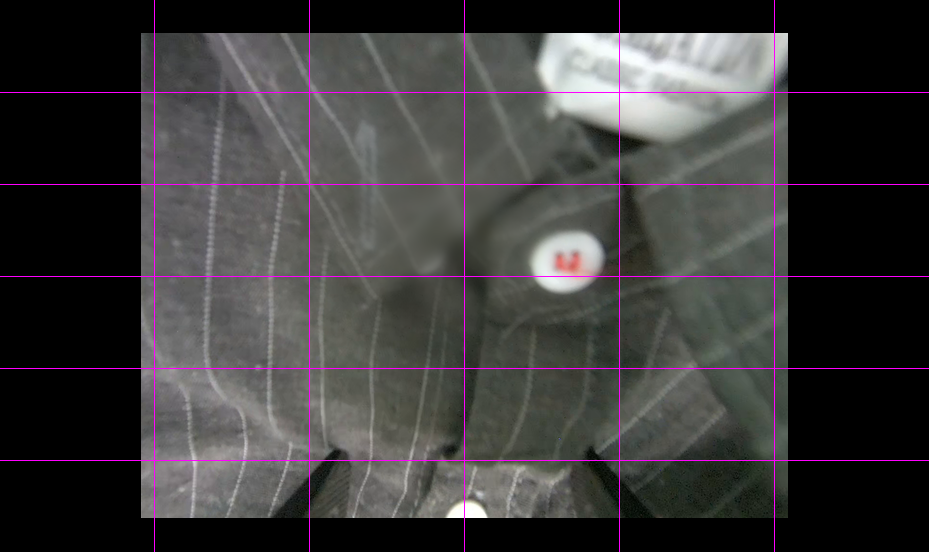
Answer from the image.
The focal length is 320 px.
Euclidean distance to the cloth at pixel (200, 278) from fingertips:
83 mm
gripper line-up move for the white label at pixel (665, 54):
38 mm right, 95 mm up
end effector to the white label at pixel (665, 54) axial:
6 mm
